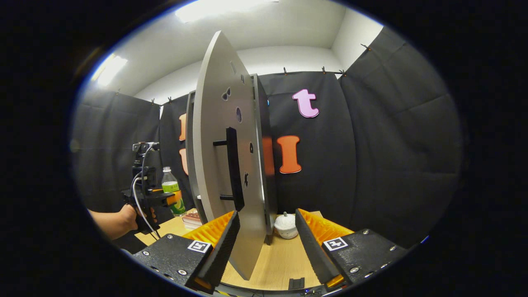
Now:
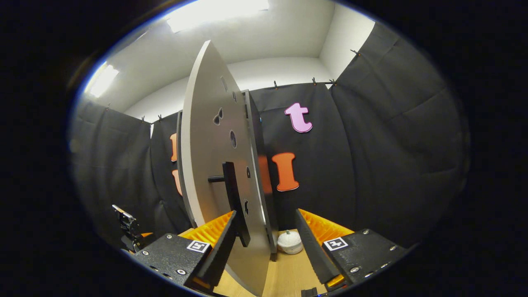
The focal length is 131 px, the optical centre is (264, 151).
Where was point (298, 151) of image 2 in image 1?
[303, 135]
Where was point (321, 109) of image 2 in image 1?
[329, 98]
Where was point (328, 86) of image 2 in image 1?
[338, 75]
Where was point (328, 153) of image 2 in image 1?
[332, 140]
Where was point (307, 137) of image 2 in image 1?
[313, 122]
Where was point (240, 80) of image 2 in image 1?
[249, 65]
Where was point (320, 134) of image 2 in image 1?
[326, 121]
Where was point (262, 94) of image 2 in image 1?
[270, 79]
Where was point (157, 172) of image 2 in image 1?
[165, 152]
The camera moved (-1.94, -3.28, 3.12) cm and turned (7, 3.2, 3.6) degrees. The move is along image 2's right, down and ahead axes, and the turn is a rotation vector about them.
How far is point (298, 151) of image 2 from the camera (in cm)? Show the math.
In image 1: (303, 135)
Lens distortion: small
With the camera's turn undone = (303, 135) rotated by (-7, -3.2, -3.6) degrees = (294, 149)
Shift in x = 294 - 298 = -4 px, too small to triangulate
Depth: about 100.6 cm
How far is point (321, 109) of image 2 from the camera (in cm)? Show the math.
In image 1: (329, 98)
Lens distortion: too large to triangulate
Depth: about 103.0 cm
